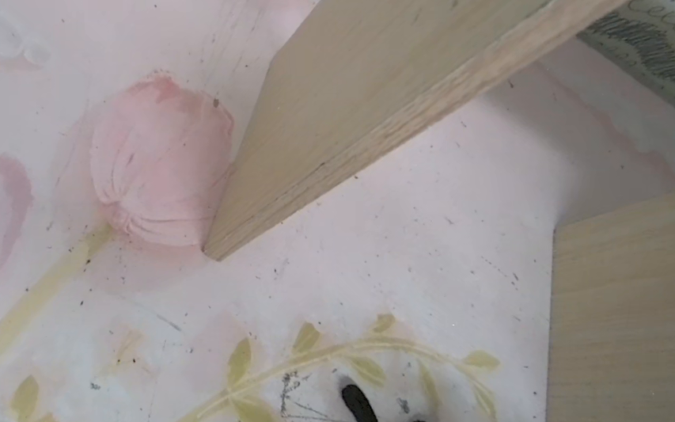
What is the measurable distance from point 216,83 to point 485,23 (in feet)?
0.717

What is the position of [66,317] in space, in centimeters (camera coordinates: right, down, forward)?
(-13.9, 5.2, 25.1)

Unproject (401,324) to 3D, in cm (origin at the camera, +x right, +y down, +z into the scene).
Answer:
(3.5, 6.6, 36.8)

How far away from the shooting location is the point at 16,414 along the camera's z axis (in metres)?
0.226

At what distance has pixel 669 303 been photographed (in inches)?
15.00

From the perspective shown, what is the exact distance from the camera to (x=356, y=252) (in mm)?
365

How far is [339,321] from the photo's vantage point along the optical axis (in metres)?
0.343

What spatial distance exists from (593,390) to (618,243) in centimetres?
9.4

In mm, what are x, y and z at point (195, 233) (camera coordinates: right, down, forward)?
(-84, 12, 306)

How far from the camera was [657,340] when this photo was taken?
0.377m

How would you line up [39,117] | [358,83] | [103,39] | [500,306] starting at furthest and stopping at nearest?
[500,306] > [103,39] > [39,117] > [358,83]

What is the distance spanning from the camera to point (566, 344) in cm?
42.0

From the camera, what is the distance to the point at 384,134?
0.192m

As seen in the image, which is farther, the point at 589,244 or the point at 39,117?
the point at 589,244

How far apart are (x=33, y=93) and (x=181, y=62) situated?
0.098m

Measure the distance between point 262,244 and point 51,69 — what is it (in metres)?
0.162

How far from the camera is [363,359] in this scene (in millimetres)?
344

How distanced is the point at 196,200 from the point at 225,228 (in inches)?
1.52

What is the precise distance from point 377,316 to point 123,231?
0.549ft

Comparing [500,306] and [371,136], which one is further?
[500,306]

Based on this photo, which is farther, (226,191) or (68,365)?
(226,191)

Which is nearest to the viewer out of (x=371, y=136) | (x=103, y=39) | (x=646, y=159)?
(x=371, y=136)

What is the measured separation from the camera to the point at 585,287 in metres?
0.430
